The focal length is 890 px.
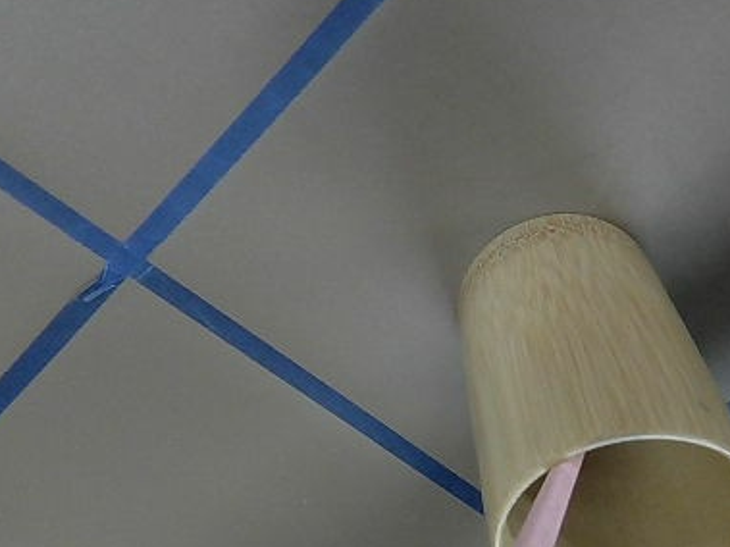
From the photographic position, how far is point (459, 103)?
1.023 ft

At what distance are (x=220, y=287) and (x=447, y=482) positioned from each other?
0.138m

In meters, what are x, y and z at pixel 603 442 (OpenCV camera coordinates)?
(0.063, 0.044, 0.228)

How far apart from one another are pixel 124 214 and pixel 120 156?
0.023m

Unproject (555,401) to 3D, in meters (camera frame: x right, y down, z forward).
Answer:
(0.054, 0.036, 0.247)

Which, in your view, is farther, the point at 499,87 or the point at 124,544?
the point at 124,544

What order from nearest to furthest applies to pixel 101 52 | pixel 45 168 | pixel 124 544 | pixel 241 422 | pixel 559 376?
pixel 559 376 → pixel 101 52 → pixel 45 168 → pixel 241 422 → pixel 124 544

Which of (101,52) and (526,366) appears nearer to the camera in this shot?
(526,366)

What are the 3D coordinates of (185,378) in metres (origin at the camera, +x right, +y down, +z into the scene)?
(-0.073, 0.043, 0.373)

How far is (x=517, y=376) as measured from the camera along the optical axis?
0.879ft

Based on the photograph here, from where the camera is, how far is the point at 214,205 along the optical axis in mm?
334

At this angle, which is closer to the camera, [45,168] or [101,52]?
[101,52]

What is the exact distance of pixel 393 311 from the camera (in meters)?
0.355

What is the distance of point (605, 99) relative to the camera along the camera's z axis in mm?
310

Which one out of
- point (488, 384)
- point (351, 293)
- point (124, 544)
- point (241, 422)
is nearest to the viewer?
point (488, 384)

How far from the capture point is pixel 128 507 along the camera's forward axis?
1.344ft

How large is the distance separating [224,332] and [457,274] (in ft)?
0.314

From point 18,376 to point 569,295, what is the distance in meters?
0.226

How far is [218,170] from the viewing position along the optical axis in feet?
1.071

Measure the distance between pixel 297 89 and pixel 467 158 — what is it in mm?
64

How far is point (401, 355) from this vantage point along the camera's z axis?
365mm

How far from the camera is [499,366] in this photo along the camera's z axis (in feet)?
0.920

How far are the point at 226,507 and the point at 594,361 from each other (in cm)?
21.8
